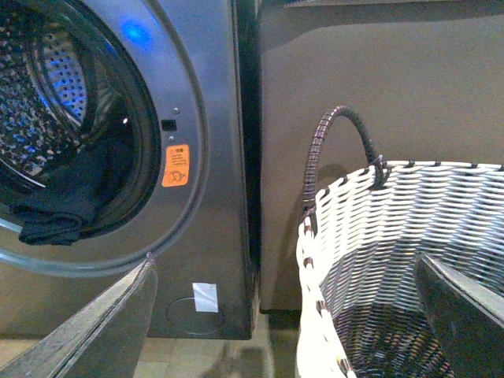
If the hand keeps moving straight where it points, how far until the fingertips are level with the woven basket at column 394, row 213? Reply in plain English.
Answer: In the gripper's forward direction, the gap from the tips to the woven basket at column 394, row 213 measures 239mm.
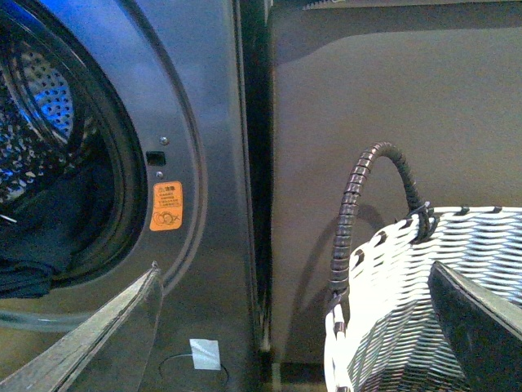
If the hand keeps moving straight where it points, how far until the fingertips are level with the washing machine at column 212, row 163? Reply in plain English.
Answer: In the gripper's forward direction, the gap from the tips to the washing machine at column 212, row 163 measures 215mm.
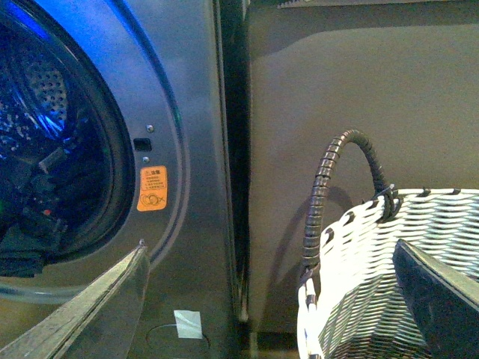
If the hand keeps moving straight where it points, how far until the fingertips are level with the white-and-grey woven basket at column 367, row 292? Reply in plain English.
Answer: In the gripper's forward direction, the gap from the tips to the white-and-grey woven basket at column 367, row 292 measures 173mm.
